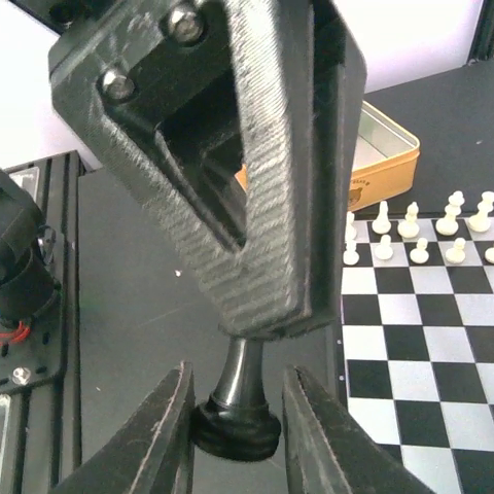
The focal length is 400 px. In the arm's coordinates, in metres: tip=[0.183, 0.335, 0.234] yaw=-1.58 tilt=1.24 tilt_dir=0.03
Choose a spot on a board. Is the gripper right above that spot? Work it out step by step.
Board: at (450, 347)
Going straight down, the gripper lands at: (239, 388)
Gap right in the picture ≈ 0.142 m
Gap up in the picture ≈ 0.124 m
Picture right, in the arm's axes = (cos(yaw), sin(yaw)) = (cos(-1.58), sin(-1.58)) = (-0.009, -1.000)
Picture up, in the arm's axes = (-sin(yaw), cos(yaw)) = (1.000, -0.009)
Move = gap right × picture right + gap up × picture up = 0.142 × (-0.009, -1.000) + 0.124 × (1.000, -0.009) = (0.123, -0.143) m
Target = tip + move = (0.183, 0.335) + (0.123, -0.143) = (0.306, 0.192) m
Distance to move = √(0.123² + (-0.143)²) = 0.189 m
Lined up (within 0.02 m)? 0.189 ≥ 0.02, so no
